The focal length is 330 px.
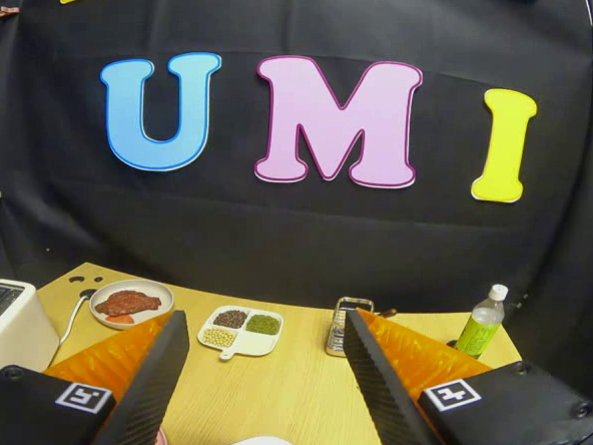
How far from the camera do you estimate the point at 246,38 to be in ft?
1.96

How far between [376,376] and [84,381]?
4.01 inches

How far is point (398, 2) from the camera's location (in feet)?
1.76

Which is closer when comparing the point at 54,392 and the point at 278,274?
the point at 54,392

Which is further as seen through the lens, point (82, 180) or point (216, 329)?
point (82, 180)

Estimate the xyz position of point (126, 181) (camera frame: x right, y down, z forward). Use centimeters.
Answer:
(-43.8, -11.2, 76.4)

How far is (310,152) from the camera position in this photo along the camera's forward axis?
2.218 feet

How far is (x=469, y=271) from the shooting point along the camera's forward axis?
738 millimetres

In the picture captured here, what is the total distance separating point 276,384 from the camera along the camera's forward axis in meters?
0.50

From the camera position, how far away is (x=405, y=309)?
2.601 feet

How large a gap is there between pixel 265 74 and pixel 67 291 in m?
0.78

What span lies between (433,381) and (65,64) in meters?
1.05

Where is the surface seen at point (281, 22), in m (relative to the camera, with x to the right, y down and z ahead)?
(-0.023, -0.486, 0.578)

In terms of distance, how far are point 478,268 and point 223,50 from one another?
0.84 m

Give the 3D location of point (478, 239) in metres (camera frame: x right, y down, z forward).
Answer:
(0.437, 0.056, 0.706)

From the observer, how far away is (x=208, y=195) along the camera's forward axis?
0.74 meters

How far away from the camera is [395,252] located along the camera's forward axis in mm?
738

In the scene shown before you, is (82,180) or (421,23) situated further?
(82,180)

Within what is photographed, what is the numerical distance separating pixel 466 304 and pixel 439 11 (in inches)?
32.46

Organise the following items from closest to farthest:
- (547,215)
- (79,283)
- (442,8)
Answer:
1. (442,8)
2. (547,215)
3. (79,283)

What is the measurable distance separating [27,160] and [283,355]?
1009 mm

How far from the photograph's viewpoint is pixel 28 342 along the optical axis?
377mm

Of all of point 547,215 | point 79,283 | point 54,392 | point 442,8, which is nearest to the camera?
point 54,392
